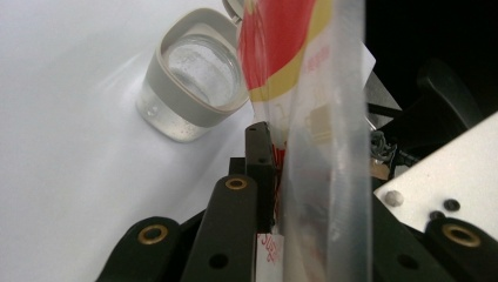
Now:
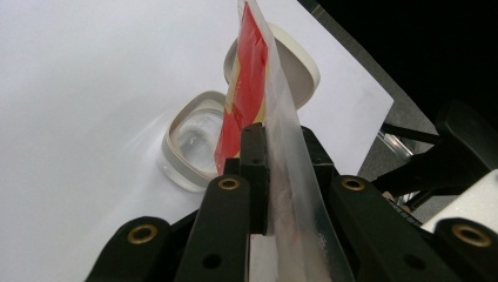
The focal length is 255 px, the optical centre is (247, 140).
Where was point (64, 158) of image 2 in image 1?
[15, 97]
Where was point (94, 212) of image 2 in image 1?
[61, 163]
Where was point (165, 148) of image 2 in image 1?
[152, 78]
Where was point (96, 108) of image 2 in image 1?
[56, 40]
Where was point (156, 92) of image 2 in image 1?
[131, 27]
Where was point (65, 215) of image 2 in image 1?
[22, 167]
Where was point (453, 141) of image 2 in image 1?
[434, 96]
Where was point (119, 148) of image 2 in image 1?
[89, 89]
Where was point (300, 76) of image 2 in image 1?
out of view
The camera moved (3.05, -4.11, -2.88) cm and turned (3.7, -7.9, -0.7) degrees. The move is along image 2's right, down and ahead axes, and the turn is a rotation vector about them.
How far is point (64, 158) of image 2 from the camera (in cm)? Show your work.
Match in image 1: (15, 97)
Lens distortion: small
With the camera's turn undone = (15, 97) rotated by (-3.7, 7.9, 0.7) degrees = (74, 115)
Disparity in y = 115 - 158 = -43 px
Pixels from centre = 115 - 140 = -25 px
Depth = (focal length * move down - pixels from centre * move ahead) / disparity = (255 * (-4.11) - (-25) * (-2.88)) / (-43) = (-1048.05 - 72) / (-43) = -1120.05 / (-43) = 26.0 cm
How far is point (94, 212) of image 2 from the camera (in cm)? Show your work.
Match in image 1: (61, 163)
Lens distortion: small
With the camera's turn undone = (61, 163) rotated by (-3.7, 7.9, 0.7) degrees = (109, 175)
Disparity in y = 175 - 212 = -37 px
Pixels from centre = 175 - 140 = 35 px
Depth = (focal length * move down - pixels from centre * move ahead) / disparity = (255 * (-4.11) - 35 * (-2.88)) / (-37) = (-1048.05 - (-100.8)) / (-37) = -947.25 / (-37) = 25.6 cm
